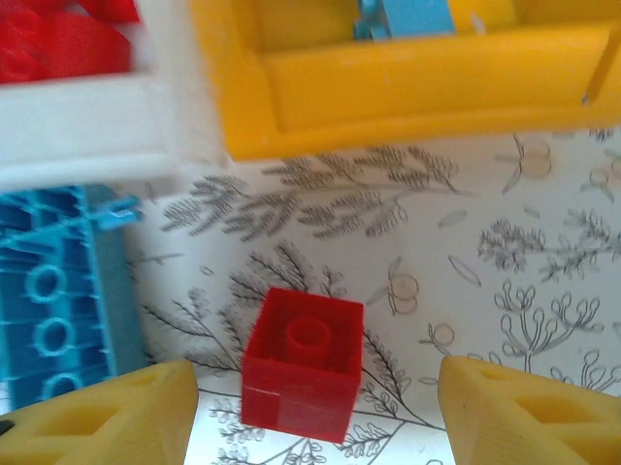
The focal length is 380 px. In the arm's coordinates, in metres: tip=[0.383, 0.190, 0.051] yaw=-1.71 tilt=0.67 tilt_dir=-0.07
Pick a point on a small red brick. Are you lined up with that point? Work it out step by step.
Small red brick: at (303, 363)
Going straight down, the gripper lands at: (319, 373)
Offset right in the image ≈ -0.005 m
Offset up in the image ≈ 0.001 m
Image right, in the arm's axes = (cos(yaw), sin(yaw)) = (cos(-1.71), sin(-1.71)) = (-0.139, -0.990)
Image up, in the arm's axes = (-sin(yaw), cos(yaw)) = (0.990, -0.139)
Move = offset right × image right + offset up × image up = -0.005 × (-0.139, -0.990) + 0.001 × (0.990, -0.139) = (0.002, 0.005) m
Goal = tip + move = (0.383, 0.190) + (0.002, 0.005) = (0.385, 0.195) m
Length of the move = √(0.002² + 0.005²) = 0.005 m
Lined up (within 0.02 m)? 0.005 < 0.02, so yes
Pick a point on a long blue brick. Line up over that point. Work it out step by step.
Long blue brick: at (53, 310)
Going straight down, the gripper lands at: (319, 373)
Offset right in the image ≈ -0.080 m
Offset up in the image ≈ 0.017 m
Image right, in the arm's axes = (cos(yaw), sin(yaw)) = (cos(-1.71), sin(-1.71)) = (-0.139, -0.990)
Image up, in the arm's axes = (-sin(yaw), cos(yaw)) = (0.990, -0.139)
Move = offset right × image right + offset up × image up = -0.080 × (-0.139, -0.990) + 0.017 × (0.990, -0.139) = (0.028, 0.077) m
Goal = tip + move = (0.383, 0.190) + (0.028, 0.077) = (0.411, 0.267) m
Length of the move = √(0.028² + 0.077²) = 0.082 m
Lined up before the move (within 0.02 m)? 0.082 ≥ 0.02, so no
